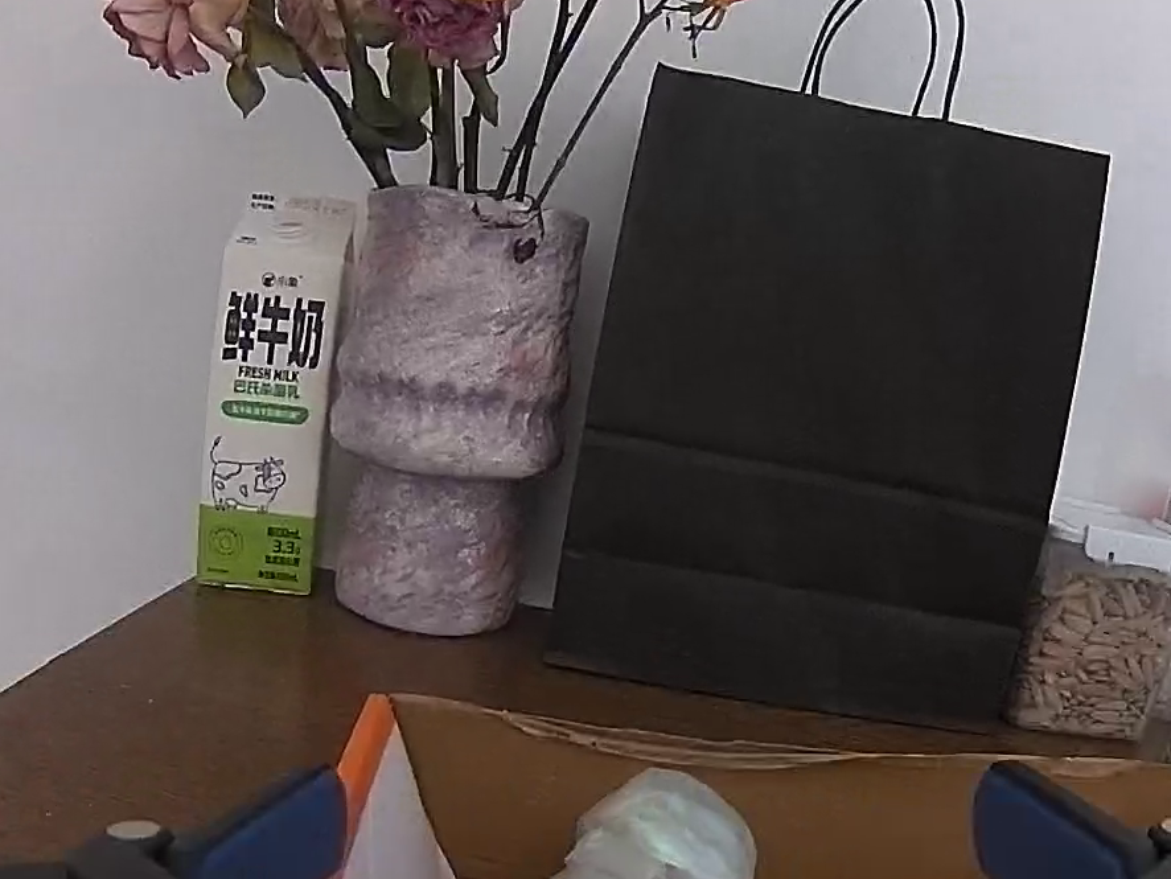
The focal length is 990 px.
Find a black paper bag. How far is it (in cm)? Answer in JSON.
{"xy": [850, 300], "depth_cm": 49.7}
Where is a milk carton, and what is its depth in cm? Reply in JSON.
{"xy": [270, 390], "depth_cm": 52.9}
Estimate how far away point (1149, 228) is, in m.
0.581
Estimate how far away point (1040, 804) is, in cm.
12.0
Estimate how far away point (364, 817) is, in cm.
22.9
